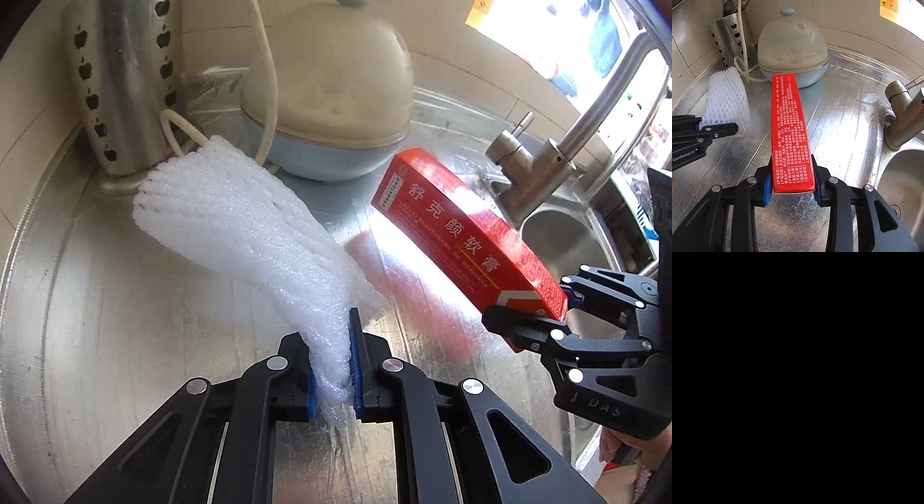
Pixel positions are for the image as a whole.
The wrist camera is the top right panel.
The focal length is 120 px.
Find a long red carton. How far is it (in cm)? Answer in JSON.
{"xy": [788, 124], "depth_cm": 10.3}
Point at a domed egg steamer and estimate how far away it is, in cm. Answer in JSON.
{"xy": [792, 50], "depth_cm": 15.2}
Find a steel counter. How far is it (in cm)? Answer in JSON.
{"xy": [840, 120], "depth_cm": 17.6}
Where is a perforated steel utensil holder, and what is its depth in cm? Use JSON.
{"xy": [732, 38], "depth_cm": 18.8}
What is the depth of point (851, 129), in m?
0.166
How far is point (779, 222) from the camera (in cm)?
11.5
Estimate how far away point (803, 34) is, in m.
0.133
